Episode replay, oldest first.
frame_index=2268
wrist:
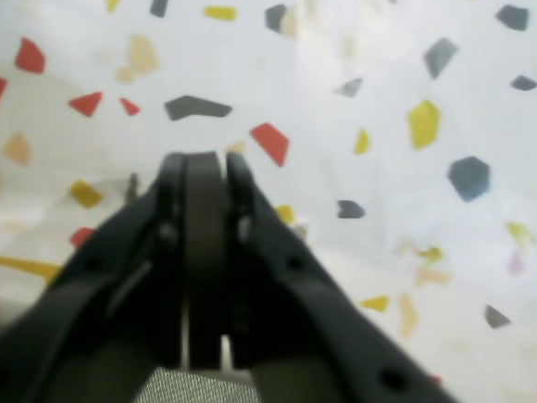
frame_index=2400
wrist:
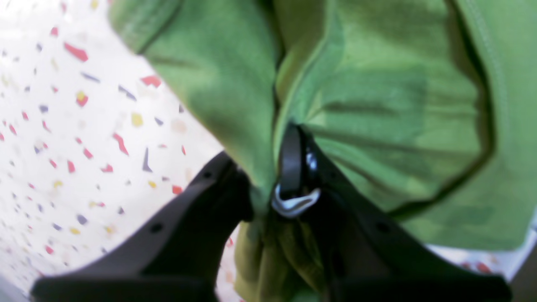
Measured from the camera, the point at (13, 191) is 226 mm away.
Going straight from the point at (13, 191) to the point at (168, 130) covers 197 mm.
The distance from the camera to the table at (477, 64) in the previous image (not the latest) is 167 mm.
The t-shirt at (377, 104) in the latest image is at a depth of 135 mm.
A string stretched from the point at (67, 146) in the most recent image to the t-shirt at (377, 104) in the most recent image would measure 249 mm.
